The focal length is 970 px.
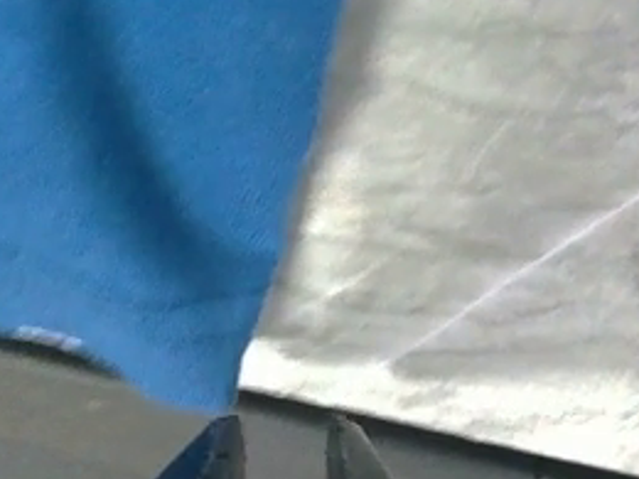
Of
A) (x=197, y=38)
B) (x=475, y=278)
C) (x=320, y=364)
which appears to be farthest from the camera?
(x=320, y=364)

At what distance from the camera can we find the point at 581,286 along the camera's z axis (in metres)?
0.14

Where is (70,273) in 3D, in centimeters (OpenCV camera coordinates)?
(-3.7, 0.5, 14.4)

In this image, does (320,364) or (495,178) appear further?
(320,364)

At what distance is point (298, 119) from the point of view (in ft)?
0.39

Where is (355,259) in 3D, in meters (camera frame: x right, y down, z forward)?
(0.005, 0.003, 0.138)

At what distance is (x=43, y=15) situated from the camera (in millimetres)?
112

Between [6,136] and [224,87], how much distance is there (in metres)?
0.03

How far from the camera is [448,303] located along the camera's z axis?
14.3cm

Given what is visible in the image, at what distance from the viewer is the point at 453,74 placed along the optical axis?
0.366 feet

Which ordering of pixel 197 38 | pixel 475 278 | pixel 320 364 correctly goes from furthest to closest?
pixel 320 364, pixel 475 278, pixel 197 38

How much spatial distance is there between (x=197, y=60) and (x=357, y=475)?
5.3 centimetres

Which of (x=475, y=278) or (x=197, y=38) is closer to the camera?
(x=197, y=38)

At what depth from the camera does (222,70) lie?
0.11 m

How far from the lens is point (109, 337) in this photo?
0.15 meters

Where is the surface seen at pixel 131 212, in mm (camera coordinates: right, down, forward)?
(-25, -3, 132)

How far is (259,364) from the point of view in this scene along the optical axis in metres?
0.16

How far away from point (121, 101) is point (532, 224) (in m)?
0.06

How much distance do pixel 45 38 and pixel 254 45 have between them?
0.080 ft

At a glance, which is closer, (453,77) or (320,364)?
(453,77)

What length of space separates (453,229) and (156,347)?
5.3cm

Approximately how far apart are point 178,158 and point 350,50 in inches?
1.13

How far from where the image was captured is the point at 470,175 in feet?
0.40
